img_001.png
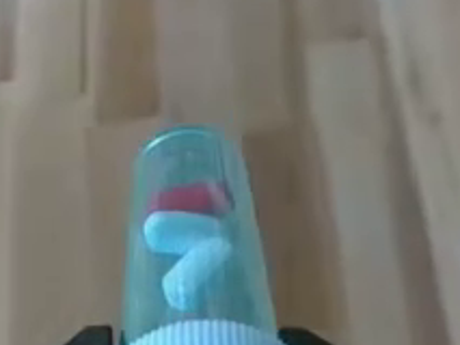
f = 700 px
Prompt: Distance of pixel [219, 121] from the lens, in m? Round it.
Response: Roughly 0.40 m

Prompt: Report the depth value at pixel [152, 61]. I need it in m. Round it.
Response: Roughly 0.43 m

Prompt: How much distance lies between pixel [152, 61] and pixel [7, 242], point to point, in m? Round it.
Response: Roughly 0.14 m

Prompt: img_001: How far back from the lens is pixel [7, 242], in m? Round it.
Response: Roughly 0.38 m

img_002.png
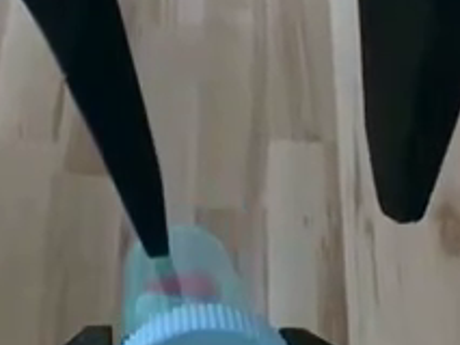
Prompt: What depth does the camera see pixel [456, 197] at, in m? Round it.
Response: Roughly 0.44 m

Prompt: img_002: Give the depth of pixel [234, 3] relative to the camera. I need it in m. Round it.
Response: Roughly 0.50 m

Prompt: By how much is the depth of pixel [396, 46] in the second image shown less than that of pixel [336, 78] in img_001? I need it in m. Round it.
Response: 0.29 m

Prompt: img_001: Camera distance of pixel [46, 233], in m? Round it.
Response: Roughly 0.38 m

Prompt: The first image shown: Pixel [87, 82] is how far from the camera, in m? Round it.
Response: Roughly 0.43 m

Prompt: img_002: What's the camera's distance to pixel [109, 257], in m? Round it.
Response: Roughly 0.40 m

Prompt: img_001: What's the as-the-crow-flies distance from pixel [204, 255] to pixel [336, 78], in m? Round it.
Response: Roughly 0.32 m

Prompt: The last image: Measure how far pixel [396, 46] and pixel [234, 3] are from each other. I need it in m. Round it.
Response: Roughly 0.40 m

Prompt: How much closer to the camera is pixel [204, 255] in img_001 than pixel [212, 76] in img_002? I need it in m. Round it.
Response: 0.37 m

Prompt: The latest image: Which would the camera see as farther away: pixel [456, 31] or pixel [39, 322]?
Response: Pixel [39, 322]

